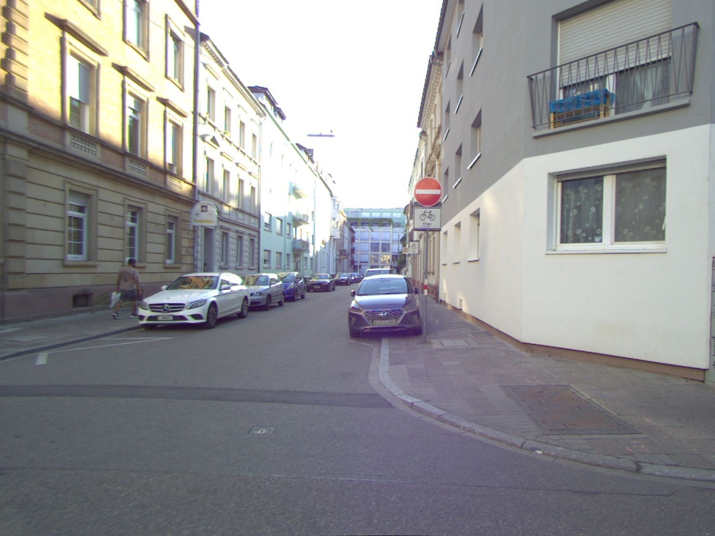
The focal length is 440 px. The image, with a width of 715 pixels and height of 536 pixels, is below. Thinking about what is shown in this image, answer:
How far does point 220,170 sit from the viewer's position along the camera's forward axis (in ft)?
84.1

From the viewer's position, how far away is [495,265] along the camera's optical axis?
9.40 meters

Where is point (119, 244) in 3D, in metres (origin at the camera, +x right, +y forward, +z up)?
(-8.31, 16.08, 0.80)

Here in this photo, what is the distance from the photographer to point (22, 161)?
11.8 m

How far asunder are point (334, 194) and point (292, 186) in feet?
90.7

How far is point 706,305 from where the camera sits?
5661mm

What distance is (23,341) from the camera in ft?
29.8

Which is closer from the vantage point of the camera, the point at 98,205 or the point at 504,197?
the point at 504,197

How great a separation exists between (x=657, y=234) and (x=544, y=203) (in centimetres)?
179

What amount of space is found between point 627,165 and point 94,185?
15.0m

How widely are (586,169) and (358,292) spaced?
18.1ft

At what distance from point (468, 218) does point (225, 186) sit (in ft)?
57.6

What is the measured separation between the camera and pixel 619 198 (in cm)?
679

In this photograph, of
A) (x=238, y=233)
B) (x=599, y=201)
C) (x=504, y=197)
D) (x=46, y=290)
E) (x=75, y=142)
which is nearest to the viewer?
(x=599, y=201)

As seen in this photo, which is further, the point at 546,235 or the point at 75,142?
the point at 75,142

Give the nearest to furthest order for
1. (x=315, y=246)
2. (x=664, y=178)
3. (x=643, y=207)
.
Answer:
(x=664, y=178), (x=643, y=207), (x=315, y=246)

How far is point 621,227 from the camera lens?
6.80 meters

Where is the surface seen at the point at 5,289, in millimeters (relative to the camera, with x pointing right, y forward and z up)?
(-8518, 11287, -511)

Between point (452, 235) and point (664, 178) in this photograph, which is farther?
point (452, 235)

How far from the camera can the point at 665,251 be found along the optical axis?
603 cm

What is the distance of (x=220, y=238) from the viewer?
26.3 metres

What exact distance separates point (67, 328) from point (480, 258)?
995 centimetres

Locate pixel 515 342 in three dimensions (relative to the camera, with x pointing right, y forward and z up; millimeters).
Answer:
(3009, 8174, -1370)
